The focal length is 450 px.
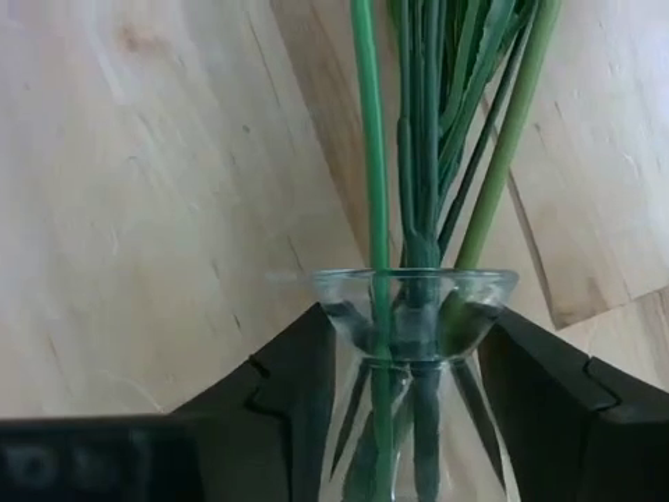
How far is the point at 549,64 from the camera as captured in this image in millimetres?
115

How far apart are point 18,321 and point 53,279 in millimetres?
13

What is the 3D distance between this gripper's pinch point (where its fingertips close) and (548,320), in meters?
0.041

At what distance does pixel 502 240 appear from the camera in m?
0.118

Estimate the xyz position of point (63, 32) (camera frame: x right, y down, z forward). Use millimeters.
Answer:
(-63, -51, 110)

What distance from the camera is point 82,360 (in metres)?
0.115

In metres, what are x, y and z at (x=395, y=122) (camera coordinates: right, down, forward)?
(0.015, -0.032, 0.112)

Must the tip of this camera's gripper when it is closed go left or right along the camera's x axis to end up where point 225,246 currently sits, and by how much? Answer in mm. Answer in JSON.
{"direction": "left", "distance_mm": 47}

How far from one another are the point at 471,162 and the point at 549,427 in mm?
68

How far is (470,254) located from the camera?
113 millimetres

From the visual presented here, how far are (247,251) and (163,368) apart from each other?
0.118 ft

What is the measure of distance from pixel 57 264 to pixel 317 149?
0.068m

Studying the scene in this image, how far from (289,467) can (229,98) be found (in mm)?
85

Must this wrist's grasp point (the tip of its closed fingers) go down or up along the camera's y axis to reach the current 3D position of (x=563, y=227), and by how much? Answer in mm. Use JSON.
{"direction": "up", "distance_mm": 24}

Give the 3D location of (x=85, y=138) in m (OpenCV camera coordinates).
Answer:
(-0.059, -0.027, 0.112)

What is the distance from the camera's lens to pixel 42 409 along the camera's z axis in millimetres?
116

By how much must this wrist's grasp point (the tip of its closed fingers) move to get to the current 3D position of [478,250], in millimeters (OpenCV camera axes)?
(17, -18, 6)

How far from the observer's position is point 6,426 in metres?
0.037

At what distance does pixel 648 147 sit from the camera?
117 mm

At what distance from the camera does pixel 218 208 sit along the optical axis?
4.50 inches

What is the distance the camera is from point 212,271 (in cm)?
11.5

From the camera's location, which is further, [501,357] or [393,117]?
[393,117]

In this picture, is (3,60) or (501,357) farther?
(3,60)

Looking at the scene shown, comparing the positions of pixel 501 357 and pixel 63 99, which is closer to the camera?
pixel 501 357
